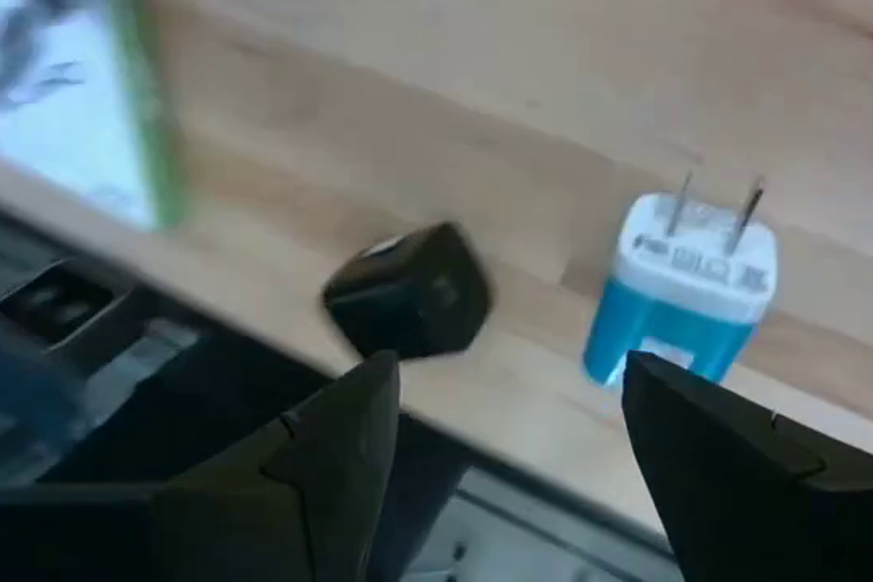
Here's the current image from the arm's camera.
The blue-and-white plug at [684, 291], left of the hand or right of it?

I'd say right.

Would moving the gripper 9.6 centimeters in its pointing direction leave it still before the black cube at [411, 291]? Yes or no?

no

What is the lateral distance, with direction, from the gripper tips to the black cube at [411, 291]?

Something like 2.7 centimeters left.

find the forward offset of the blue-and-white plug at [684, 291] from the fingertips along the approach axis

Approximately 0.9 centimeters.

